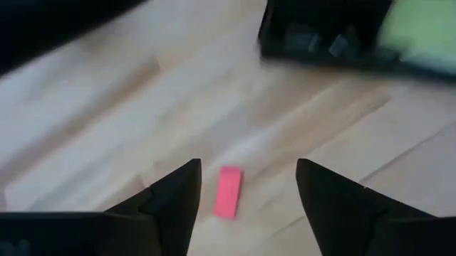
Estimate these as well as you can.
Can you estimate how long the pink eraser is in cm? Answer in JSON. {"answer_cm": 5.0}
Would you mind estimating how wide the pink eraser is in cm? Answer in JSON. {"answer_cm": 2.2}
